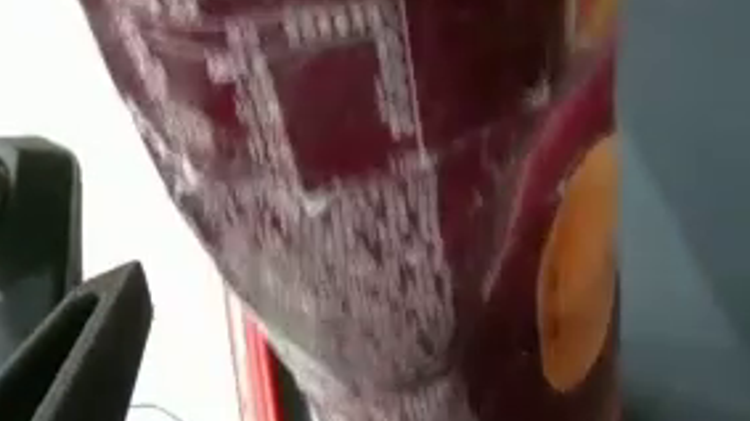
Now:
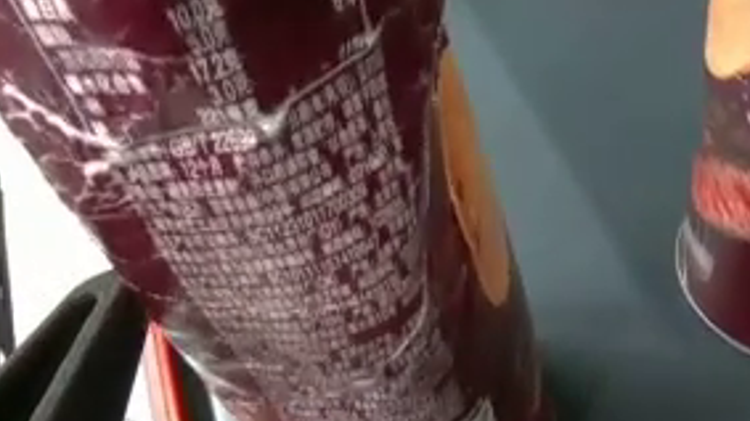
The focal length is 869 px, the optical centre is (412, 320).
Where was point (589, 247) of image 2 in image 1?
[701, 317]
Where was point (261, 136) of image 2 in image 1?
moved
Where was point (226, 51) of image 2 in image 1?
moved
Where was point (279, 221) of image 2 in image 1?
moved
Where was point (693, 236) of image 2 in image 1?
out of view
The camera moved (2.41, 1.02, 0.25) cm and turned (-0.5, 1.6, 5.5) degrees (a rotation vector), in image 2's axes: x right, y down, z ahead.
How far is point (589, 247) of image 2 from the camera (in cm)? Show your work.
Same point in image 1: (701, 317)
Lens distortion: small
Without the rotation = (701, 317) rotated by (0.5, -1.6, -5.5) degrees = (672, 283)
Parallax in x = 672 - 589 = 83 px
Pixels from centre = 672 - 412 = 260 px
Depth = (focal length * move right - pixels from centre * move ahead) / parallax = (869 * 2.41 - 260 * 0.25) / 83 = (2094.29 - 65) / 83 = 2029.29 / 83 = 24.4 cm
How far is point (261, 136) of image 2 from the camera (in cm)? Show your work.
Same point in image 1: it moved, so can't triangulate
Depth by eye ≈ 9.0 cm
